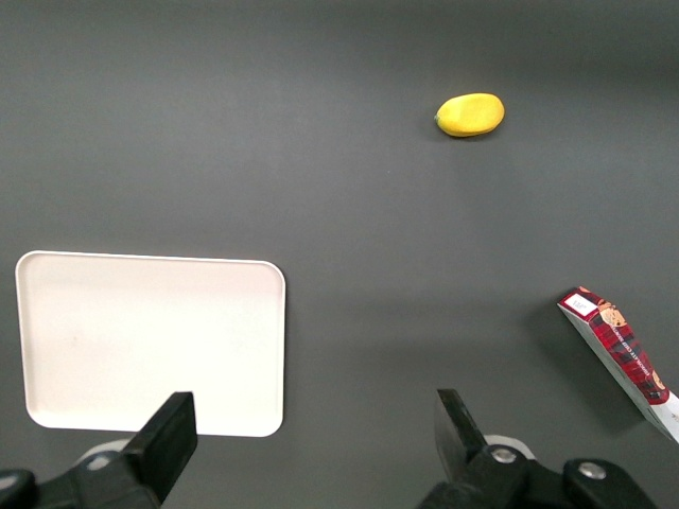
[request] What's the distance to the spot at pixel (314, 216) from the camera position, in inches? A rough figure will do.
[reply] 22 inches
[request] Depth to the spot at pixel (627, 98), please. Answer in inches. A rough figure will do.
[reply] 21 inches
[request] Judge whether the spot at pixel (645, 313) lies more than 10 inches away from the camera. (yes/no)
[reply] yes
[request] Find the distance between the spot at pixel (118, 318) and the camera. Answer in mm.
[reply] 577 millimeters
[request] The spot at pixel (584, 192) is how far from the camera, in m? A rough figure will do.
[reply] 0.55 meters
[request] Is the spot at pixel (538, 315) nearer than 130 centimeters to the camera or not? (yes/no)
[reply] yes
